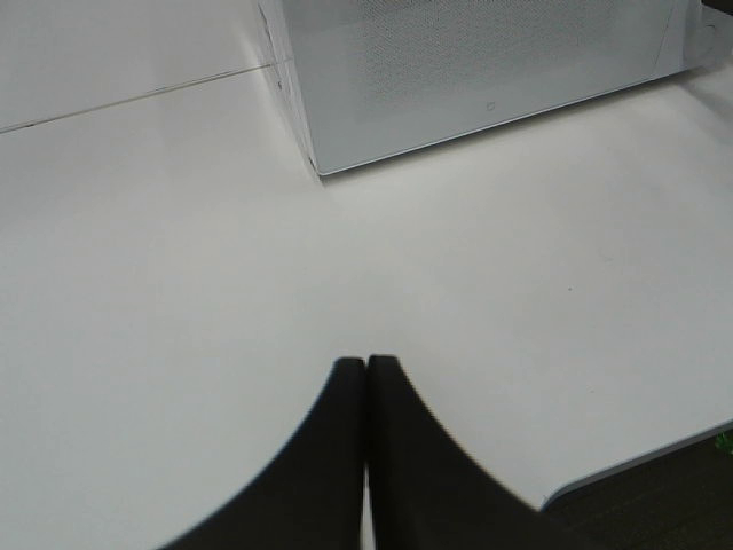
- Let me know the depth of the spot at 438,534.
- 60 mm.
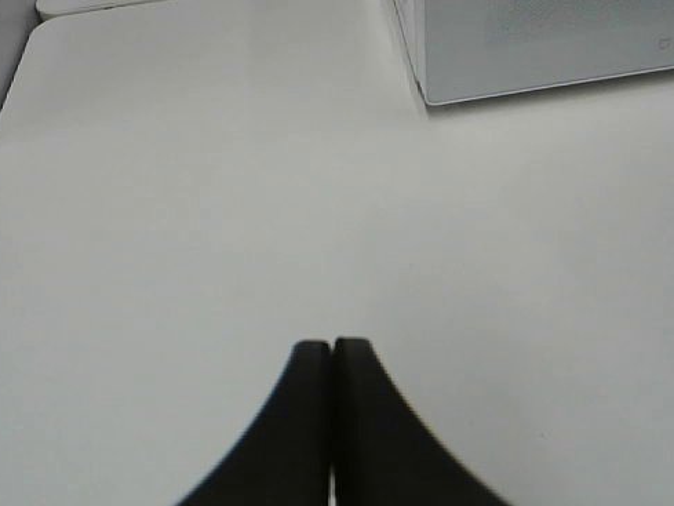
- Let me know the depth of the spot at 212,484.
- 76 mm.
